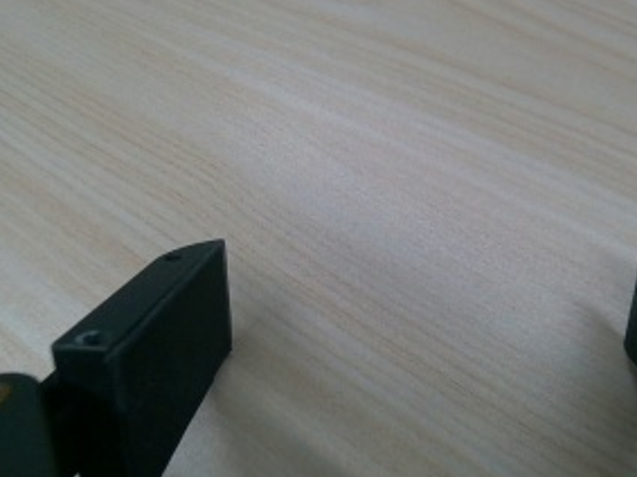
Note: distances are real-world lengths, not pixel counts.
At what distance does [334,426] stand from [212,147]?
0.249 feet

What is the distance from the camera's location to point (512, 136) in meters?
0.123

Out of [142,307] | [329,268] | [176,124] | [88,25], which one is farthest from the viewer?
[88,25]

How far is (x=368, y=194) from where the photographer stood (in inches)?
4.71

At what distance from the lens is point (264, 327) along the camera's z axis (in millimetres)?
107

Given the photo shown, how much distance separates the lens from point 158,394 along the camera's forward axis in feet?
0.220

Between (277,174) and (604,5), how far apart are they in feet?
0.382

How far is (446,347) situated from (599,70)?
0.094 meters

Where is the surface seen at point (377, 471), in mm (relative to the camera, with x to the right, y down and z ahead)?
(11, 44, 91)

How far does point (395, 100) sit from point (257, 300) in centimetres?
6.6

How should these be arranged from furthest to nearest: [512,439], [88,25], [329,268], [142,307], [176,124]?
[88,25] > [176,124] > [329,268] > [512,439] > [142,307]

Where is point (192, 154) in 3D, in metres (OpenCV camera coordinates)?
(-0.032, -0.022, 0.131)

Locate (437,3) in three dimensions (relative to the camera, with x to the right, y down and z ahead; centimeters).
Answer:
(3.8, -7.4, 14.9)

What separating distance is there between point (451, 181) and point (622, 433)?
0.065m

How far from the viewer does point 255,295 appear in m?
0.111

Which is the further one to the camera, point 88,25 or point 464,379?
point 88,25

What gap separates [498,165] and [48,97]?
0.125 meters

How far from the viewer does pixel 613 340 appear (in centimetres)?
9.6

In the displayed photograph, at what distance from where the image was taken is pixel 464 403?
3.72 inches

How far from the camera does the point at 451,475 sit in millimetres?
89

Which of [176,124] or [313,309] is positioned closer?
[313,309]

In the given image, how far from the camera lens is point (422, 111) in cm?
13.0

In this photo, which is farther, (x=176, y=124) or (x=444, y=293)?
(x=176, y=124)
